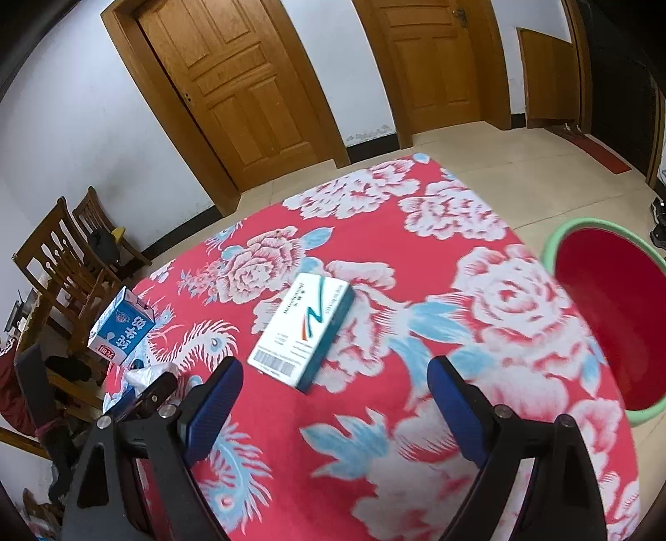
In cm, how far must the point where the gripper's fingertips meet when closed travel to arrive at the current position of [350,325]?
6.6

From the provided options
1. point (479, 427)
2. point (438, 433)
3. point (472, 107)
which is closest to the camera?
point (479, 427)

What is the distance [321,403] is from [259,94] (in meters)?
1.824

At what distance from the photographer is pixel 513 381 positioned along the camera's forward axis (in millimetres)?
124

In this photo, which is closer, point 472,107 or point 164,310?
point 164,310

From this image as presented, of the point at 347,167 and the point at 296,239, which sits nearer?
the point at 296,239

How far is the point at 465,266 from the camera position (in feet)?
0.616

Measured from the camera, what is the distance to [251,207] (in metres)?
1.645

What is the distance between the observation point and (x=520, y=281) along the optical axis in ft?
0.527

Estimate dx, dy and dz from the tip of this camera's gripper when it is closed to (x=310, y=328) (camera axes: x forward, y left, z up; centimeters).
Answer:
(5.1, 1.8, 0.8)

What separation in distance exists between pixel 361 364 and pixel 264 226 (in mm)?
238

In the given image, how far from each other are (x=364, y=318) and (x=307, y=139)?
1750mm

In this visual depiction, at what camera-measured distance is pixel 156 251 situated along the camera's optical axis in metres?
1.833

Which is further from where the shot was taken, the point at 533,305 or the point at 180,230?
the point at 180,230

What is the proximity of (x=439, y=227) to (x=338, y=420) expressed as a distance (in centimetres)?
18.9

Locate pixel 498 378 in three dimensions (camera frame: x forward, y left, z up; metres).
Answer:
(0.130, -0.104, -0.056)

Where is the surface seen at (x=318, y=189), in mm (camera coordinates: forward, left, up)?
(339, 21, 139)

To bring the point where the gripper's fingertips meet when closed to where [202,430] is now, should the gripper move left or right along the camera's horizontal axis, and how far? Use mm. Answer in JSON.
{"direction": "left", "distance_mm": 46}

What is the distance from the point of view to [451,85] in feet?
4.205

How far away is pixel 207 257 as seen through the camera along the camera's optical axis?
33.9cm

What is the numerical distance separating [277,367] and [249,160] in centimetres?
189.7

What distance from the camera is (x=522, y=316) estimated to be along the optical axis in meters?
0.146

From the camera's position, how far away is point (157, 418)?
2.47 inches

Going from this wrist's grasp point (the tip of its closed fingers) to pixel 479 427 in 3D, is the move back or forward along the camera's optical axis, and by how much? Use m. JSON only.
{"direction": "back", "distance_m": 0.066}

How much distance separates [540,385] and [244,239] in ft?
1.166

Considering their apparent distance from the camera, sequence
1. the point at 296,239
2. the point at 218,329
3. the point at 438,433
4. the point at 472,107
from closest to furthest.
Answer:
the point at 438,433, the point at 218,329, the point at 296,239, the point at 472,107

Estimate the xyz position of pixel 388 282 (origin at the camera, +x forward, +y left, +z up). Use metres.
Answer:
(0.206, -0.045, 0.006)
